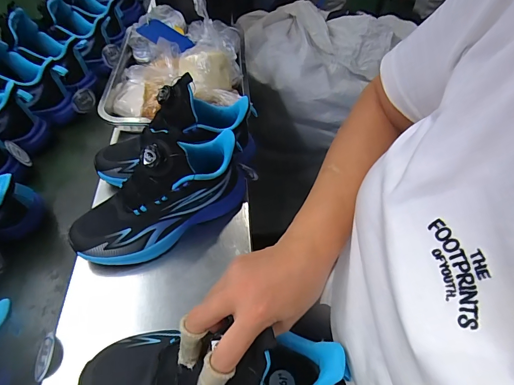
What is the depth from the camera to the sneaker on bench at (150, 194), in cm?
44.3
